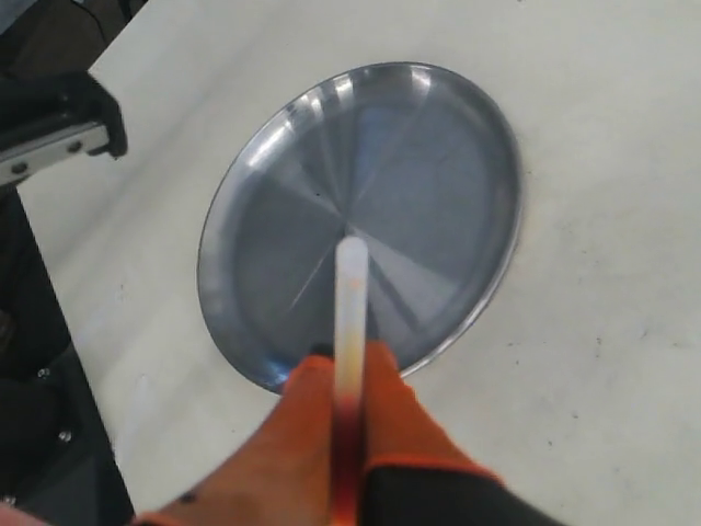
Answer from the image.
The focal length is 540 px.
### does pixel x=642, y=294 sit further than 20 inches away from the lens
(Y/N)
N.

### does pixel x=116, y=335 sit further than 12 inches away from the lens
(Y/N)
Y.

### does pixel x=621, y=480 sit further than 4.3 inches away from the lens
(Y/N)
Y.

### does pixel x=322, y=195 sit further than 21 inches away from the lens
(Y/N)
N.

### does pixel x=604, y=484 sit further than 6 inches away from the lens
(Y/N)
Y.

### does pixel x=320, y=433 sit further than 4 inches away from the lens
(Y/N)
N.

